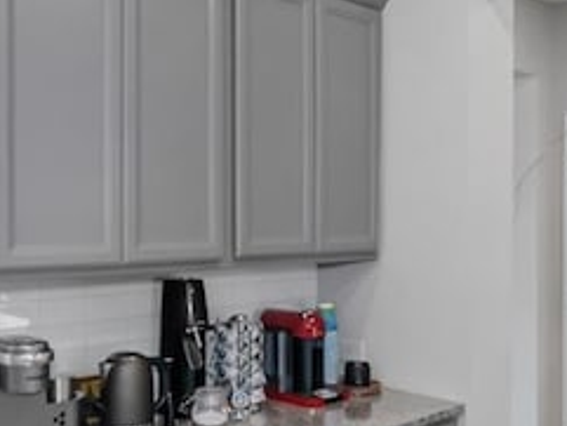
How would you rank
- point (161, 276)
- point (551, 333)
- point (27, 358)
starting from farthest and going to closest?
point (551, 333)
point (161, 276)
point (27, 358)

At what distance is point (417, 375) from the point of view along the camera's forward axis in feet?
9.04

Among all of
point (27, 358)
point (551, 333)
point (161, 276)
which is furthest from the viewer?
point (551, 333)

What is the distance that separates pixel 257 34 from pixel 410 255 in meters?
0.96

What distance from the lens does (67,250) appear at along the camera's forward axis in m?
1.91

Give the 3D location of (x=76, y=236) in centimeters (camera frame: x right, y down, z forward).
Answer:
(-53, 6, 193)

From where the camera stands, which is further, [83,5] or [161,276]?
[161,276]

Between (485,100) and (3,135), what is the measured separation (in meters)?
1.60

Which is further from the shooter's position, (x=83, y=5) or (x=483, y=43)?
(x=483, y=43)

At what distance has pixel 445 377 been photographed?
2678mm

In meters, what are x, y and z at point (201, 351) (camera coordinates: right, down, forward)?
(-0.27, 0.45, 2.43)

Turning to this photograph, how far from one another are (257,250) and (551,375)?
2.80m

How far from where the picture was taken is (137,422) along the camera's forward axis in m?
2.11

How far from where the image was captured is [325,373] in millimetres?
2687

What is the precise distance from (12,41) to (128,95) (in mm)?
339

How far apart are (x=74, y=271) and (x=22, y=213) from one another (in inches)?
8.1

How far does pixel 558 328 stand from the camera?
15.0ft

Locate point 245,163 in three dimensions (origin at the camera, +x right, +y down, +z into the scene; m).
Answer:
(-0.12, -0.15, 2.36)

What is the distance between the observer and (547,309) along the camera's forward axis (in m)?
4.55

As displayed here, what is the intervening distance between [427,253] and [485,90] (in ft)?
1.89

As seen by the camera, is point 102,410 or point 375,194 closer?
point 102,410

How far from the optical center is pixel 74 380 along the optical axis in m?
2.17

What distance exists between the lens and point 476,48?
8.69ft
